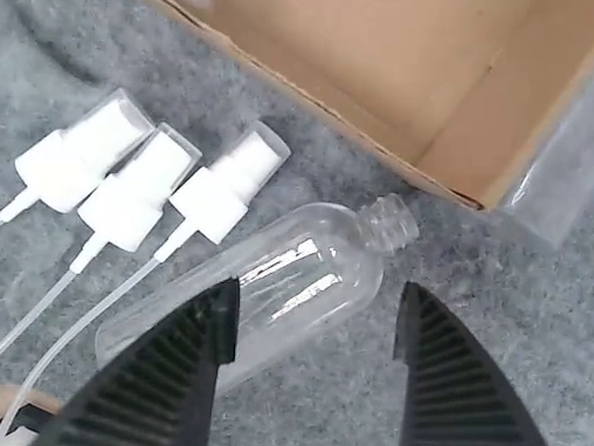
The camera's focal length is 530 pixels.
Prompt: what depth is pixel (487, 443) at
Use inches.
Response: 3.2 inches

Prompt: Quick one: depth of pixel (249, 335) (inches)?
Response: 8.2 inches

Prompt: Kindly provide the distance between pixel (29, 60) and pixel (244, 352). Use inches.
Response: 5.1 inches

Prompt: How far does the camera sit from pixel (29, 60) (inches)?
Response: 6.9 inches

